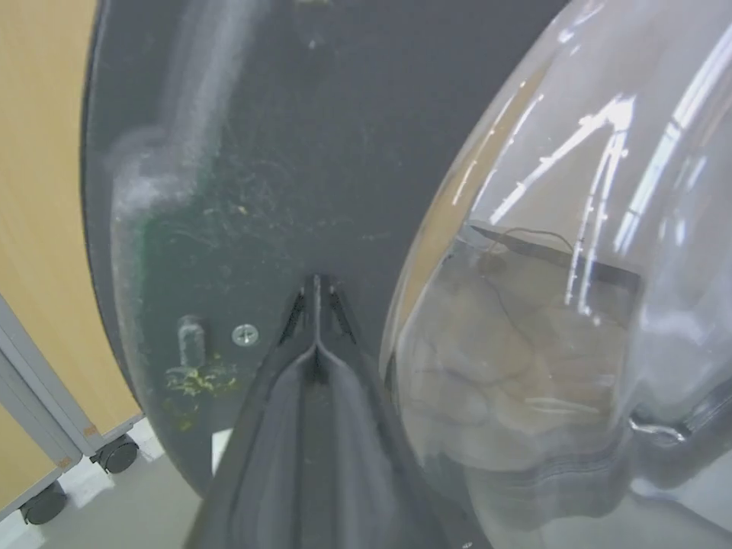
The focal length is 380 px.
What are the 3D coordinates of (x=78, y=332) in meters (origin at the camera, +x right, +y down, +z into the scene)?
(-0.336, 0.068, 0.398)

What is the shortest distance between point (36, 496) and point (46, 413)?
0.609 ft

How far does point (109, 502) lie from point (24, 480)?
0.437 feet

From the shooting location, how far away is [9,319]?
345 millimetres

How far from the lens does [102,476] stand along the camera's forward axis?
0.567m

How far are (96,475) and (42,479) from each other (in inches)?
4.28

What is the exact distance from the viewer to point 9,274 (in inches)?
12.81

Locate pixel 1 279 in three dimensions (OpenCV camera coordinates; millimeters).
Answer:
(-360, 6, 323)

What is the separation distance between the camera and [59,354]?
0.396 meters

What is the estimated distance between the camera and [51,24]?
10.15 inches

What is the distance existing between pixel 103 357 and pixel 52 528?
12.45 inches

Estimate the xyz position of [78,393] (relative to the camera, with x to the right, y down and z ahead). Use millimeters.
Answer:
(-367, 154, 436)

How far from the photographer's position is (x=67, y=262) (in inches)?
13.93

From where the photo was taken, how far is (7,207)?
0.299 metres

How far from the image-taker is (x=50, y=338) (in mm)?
381

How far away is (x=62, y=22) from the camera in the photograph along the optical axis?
26.3 cm
